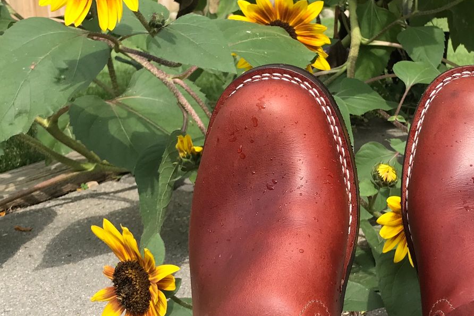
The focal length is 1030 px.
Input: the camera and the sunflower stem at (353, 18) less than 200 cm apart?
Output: yep
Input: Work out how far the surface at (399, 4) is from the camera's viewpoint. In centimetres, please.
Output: 137.4 cm
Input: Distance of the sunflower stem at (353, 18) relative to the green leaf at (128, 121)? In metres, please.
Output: 0.266 m
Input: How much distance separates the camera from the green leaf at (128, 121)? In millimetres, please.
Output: 972 mm
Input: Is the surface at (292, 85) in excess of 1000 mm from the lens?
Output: nope
